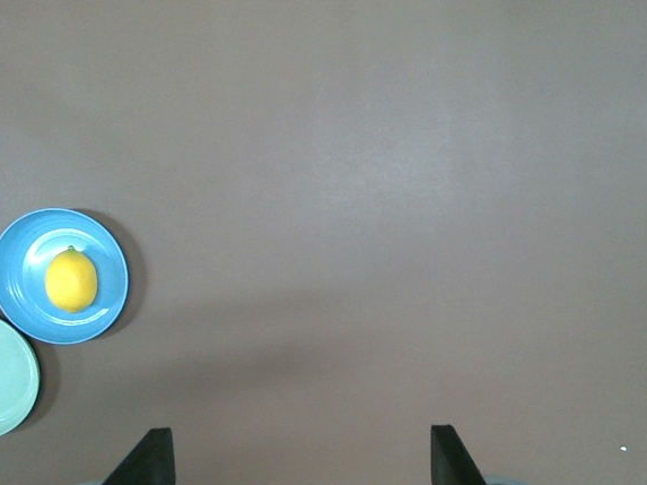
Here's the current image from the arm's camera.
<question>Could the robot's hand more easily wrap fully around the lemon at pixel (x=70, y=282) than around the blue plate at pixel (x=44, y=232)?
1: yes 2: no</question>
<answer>1</answer>
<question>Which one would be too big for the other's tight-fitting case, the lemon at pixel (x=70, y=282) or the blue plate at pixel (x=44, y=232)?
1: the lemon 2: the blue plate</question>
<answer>2</answer>
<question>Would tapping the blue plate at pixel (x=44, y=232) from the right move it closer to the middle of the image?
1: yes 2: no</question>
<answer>2</answer>
